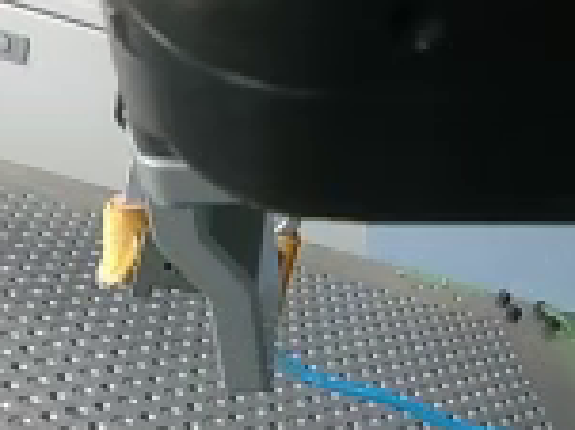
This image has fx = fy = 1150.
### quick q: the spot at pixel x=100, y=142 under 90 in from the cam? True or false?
true

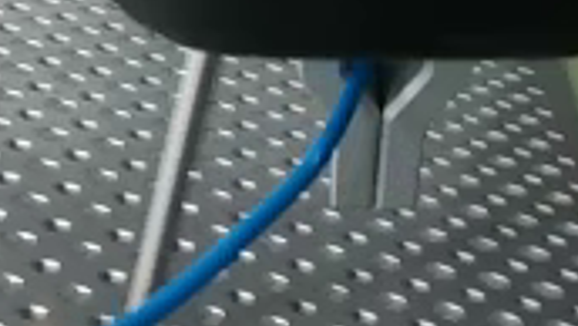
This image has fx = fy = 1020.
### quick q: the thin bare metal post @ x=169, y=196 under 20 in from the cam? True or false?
true

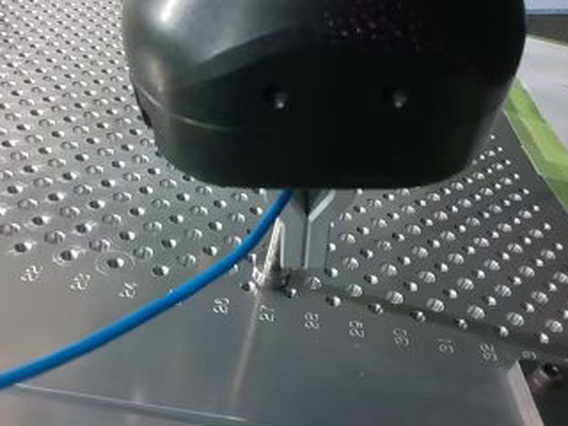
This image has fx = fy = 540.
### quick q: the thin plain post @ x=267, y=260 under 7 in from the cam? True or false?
false

